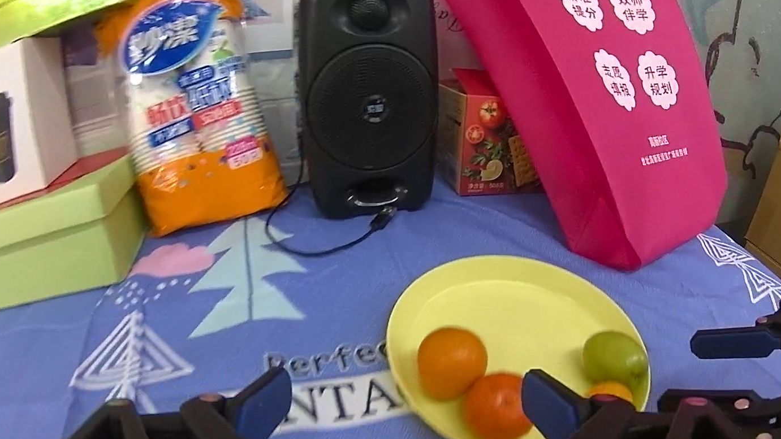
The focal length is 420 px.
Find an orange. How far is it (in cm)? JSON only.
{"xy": [451, 354], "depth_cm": 23.5}
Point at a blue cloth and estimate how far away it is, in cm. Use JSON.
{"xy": [212, 305], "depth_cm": 30.1}
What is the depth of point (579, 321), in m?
0.308
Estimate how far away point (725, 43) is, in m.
0.572
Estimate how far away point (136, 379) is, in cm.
23.5
